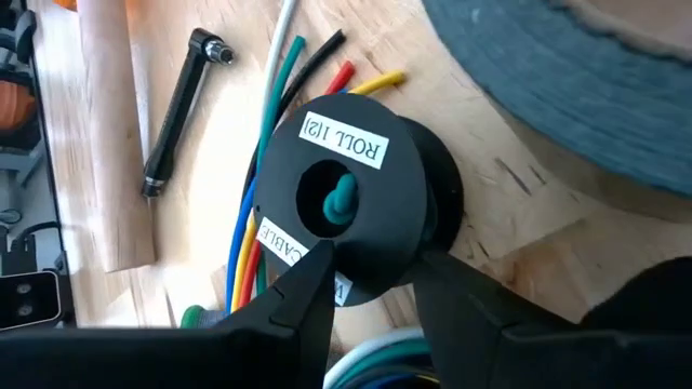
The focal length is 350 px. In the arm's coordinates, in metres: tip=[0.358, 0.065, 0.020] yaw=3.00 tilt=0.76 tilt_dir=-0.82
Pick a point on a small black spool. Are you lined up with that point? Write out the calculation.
Small black spool: pixel (407, 220)
Spot straight below the gripper: (378, 251)
Gap right in the picture ≈ 0.016 m
Gap up in the picture ≈ 0.010 m
Picture right, in the arm's axes = (cos(yaw), sin(yaw)) = (cos(3.00), sin(3.00)) = (-0.990, 0.141)
Picture up, in the arm's axes = (-sin(yaw), cos(yaw)) = (-0.141, -0.990)
Move = gap right * picture right + gap up * picture up = 0.016 * (-0.990, 0.141) + 0.010 * (-0.141, -0.990) = (-0.017, -0.008) m
Goal = tip + move = (0.358, 0.065) + (-0.017, -0.008) = (0.341, 0.057) m
Distance to move = sqrt((-0.017)^2 + (-0.008)^2) = 0.019 m
Lined up (within 0.02 m)? 0.019 < 0.02, so yes
